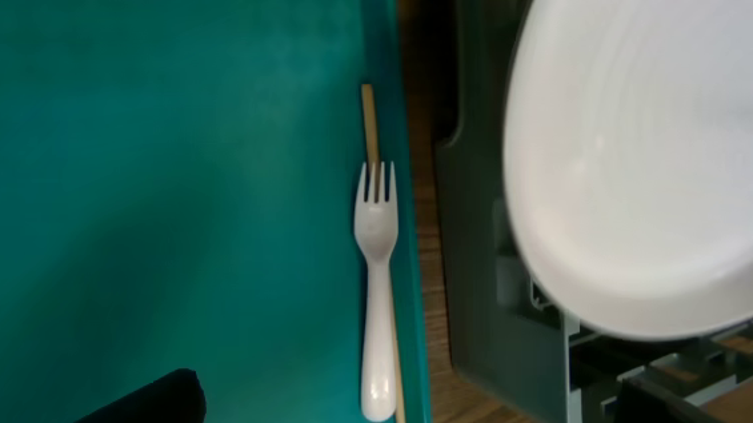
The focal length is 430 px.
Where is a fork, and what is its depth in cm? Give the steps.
Position in the image: (375, 284)
Edges: (376, 166), (376, 420)
Span in the image = 420 - 166 = 254 px
True span ≈ 15.6 cm
Depth = focal length * true span / span in the image = 430 * 15.6 / 254 = 26.4 cm
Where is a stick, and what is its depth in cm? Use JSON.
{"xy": [369, 119], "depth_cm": 24.7}
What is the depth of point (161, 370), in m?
0.221
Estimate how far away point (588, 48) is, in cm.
13.6
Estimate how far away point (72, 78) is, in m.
0.193
